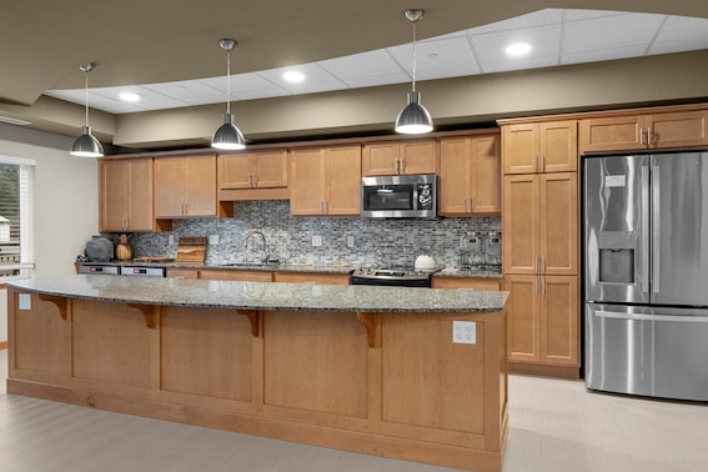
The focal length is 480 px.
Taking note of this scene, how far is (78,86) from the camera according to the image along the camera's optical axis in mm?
4147

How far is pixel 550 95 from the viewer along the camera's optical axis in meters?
4.18

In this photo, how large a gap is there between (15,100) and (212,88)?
179 cm

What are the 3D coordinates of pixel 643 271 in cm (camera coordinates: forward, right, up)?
(369, 230, -28)

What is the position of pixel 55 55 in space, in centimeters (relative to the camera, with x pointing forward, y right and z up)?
(339, -207, 125)

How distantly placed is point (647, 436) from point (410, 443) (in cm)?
159

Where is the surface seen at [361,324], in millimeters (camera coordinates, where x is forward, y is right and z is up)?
(2691, 44, -501)

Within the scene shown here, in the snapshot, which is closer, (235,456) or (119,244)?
(235,456)

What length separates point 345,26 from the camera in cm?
285

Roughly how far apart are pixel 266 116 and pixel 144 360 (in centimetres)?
301

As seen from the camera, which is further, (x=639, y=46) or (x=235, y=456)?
(x=639, y=46)

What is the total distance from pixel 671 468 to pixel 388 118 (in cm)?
361

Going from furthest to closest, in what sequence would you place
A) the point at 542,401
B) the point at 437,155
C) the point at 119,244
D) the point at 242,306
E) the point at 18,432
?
the point at 119,244 → the point at 437,155 → the point at 542,401 → the point at 18,432 → the point at 242,306

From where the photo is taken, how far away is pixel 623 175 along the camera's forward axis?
3.77m

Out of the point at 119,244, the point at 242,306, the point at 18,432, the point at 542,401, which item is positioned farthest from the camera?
the point at 119,244

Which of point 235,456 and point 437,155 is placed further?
point 437,155

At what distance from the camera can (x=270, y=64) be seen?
3517 mm

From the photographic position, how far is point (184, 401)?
3162 millimetres

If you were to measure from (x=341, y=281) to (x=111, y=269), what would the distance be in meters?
3.07

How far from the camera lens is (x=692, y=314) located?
3.53 m

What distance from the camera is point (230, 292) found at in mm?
3077

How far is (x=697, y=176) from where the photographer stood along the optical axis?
11.6ft

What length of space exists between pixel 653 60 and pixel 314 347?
3589 mm
